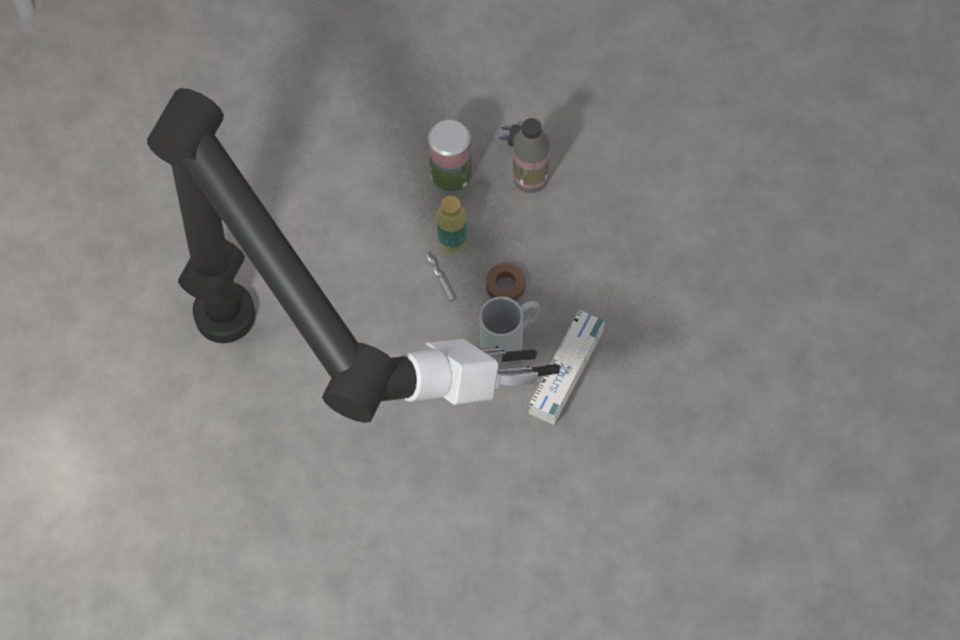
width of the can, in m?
0.06
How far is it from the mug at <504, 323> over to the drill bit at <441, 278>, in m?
0.13
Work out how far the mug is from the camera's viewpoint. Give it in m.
3.11
